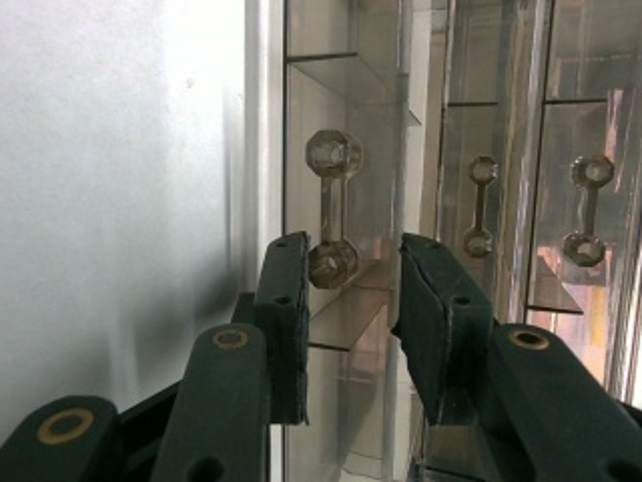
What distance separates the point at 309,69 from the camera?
0.324 ft

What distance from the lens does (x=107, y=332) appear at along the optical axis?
6.9 cm

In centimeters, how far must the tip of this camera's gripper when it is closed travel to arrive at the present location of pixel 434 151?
7.0

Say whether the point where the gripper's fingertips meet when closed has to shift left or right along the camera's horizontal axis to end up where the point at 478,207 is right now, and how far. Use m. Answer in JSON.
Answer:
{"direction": "right", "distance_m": 0.047}

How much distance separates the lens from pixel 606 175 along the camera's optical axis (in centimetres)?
13.3

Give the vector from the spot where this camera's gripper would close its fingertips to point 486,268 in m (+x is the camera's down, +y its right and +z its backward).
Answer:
(0.003, 0.053, -0.047)

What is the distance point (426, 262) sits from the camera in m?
0.087

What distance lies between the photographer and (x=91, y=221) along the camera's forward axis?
0.065m

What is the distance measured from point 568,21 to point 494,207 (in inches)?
2.51

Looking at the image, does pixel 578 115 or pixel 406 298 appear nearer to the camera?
pixel 406 298

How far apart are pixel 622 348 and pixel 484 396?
0.362ft

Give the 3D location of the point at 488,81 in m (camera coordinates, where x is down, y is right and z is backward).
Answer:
(-0.055, 0.058, -0.151)

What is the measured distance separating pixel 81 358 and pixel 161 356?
0.018 metres

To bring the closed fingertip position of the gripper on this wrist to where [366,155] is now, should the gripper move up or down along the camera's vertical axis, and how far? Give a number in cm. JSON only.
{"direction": "up", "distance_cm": 2.6}

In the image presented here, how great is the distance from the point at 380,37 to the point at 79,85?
0.063 meters

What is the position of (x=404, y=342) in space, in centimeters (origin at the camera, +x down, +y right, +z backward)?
(2.1, 1.8, -9.2)

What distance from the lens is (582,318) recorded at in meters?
0.151

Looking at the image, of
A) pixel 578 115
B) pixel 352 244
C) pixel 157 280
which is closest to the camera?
pixel 157 280

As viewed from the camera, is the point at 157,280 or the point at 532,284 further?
the point at 532,284

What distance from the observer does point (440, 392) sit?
0.073 meters

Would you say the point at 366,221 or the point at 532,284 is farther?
the point at 532,284

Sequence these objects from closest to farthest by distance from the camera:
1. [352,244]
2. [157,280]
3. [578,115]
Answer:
1. [157,280]
2. [352,244]
3. [578,115]

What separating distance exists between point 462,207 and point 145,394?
119 mm

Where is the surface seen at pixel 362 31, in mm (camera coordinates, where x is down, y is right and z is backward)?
(-47, 9, -97)

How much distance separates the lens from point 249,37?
0.103 m

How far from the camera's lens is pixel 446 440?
0.168 m

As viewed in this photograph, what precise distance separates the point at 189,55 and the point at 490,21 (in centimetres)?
11.2
